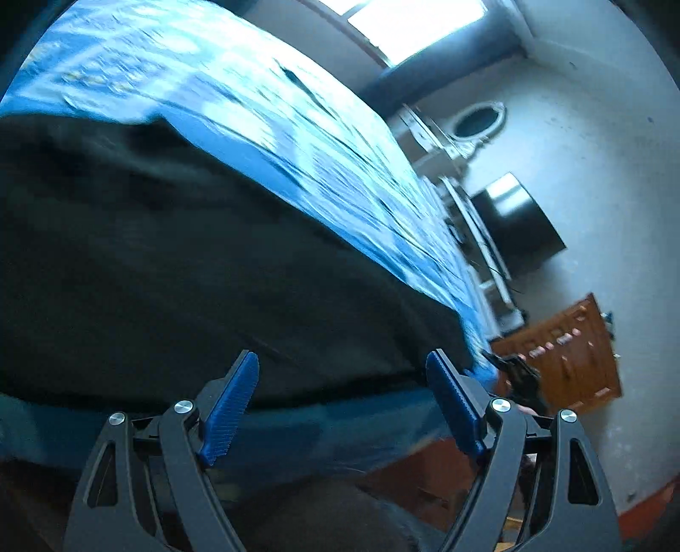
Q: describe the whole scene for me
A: It's a bedroom seen at a steep tilt, with a dark piece of fabric lying on a blue patterned bedspread. Two gripper fingers with blue pads show at the bottom. Beyond the bed are a bright window, an oval mirror, a dark screen and a reddish-brown wooden cabinet against a pale wall.
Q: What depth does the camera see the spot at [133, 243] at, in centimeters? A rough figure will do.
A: 13
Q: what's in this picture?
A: A tilted gripper view of a dark cloth spread on a bed with a blue patterned cover, with furniture along the wall behind it.
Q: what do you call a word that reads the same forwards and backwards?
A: It's called a palindrome.
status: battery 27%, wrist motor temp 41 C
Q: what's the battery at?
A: 27%
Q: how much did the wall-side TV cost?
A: Can't tell from a photo.
